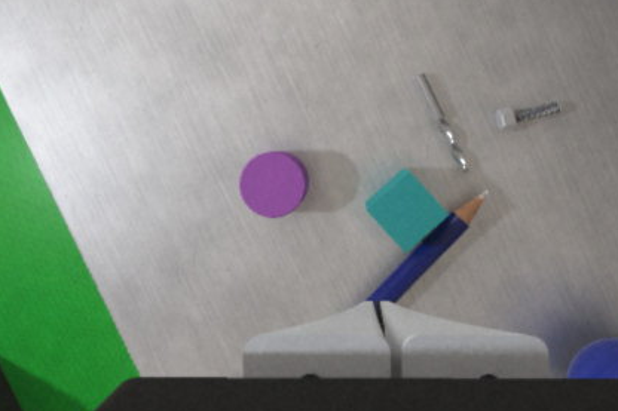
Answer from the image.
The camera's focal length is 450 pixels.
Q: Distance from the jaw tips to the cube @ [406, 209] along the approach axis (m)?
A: 0.100 m.
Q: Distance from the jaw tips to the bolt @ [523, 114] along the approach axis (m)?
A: 0.123 m.
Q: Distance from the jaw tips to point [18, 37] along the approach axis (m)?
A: 0.133 m.
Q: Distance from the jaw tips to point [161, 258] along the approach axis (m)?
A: 0.135 m.
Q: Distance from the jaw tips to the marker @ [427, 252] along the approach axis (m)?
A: 0.120 m.
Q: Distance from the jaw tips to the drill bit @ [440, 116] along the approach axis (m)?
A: 0.125 m.
